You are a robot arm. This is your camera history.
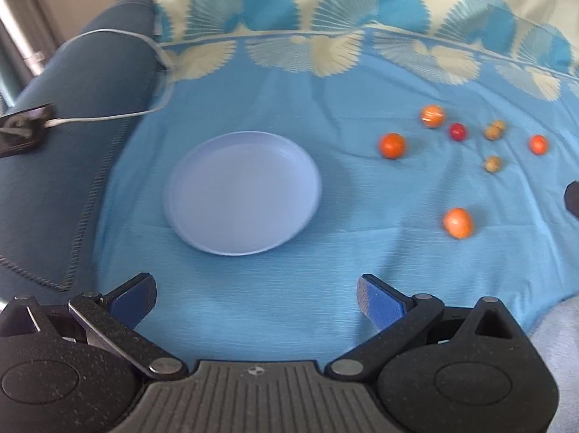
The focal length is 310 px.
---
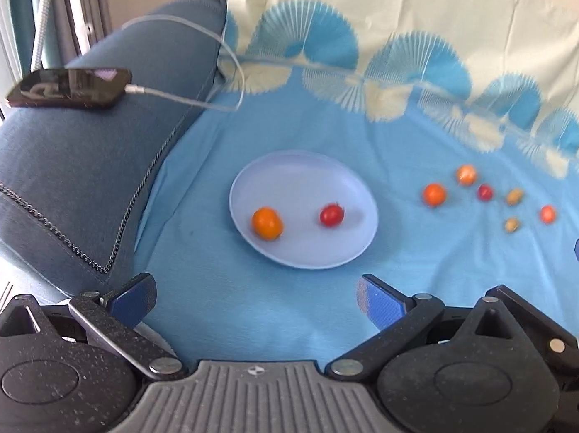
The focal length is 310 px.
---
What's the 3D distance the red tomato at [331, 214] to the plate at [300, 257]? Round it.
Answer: 7 cm
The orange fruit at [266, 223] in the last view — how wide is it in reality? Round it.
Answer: 4 cm
